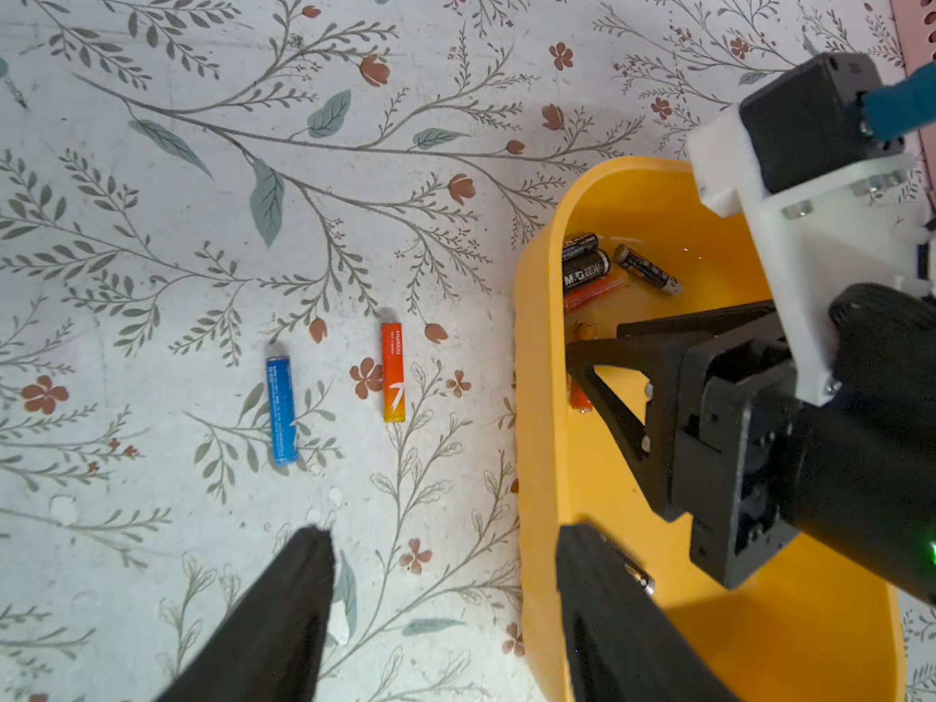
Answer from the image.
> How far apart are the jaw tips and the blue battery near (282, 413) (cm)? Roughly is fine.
About 13 centimetres
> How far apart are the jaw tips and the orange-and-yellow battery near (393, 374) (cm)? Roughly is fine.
About 12 centimetres
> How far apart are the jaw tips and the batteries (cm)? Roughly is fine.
About 18 centimetres
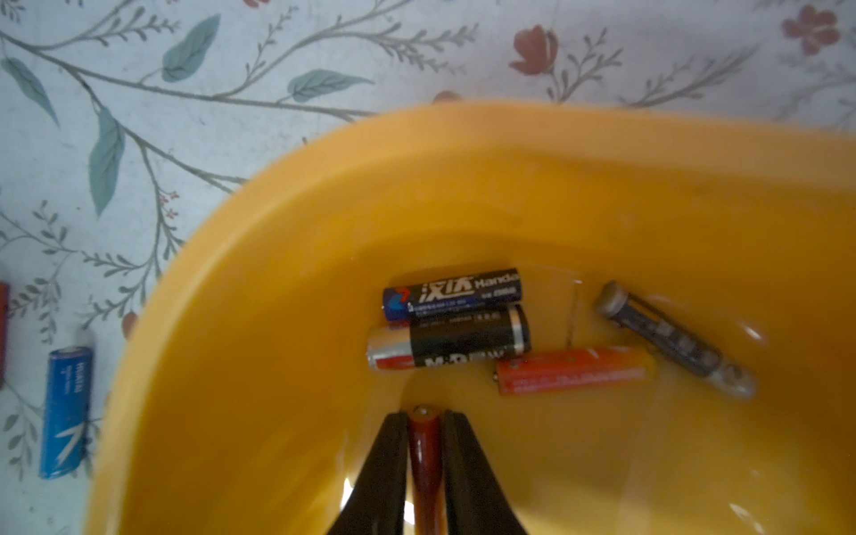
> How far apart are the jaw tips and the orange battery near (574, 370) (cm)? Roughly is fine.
About 5 centimetres
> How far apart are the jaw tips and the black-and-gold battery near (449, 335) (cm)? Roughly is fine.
About 3 centimetres
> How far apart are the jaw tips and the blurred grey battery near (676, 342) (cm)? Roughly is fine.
About 8 centimetres
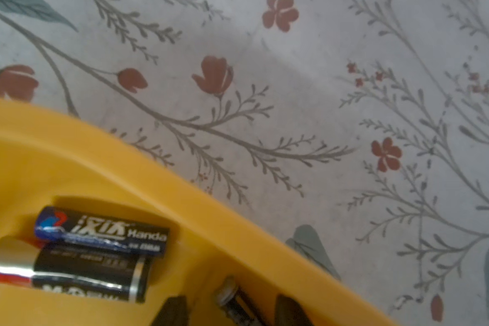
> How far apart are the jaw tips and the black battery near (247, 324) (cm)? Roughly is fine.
About 1 centimetre
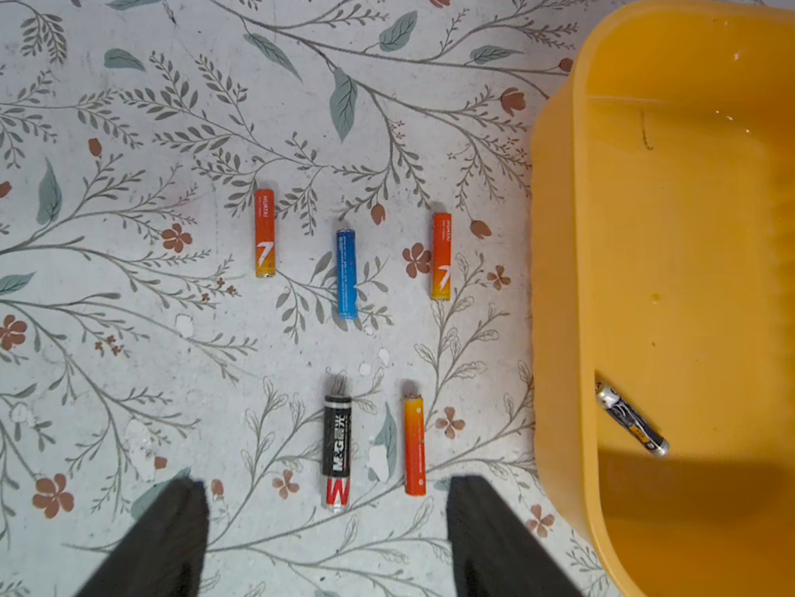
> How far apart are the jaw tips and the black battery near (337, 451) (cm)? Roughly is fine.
About 13 centimetres
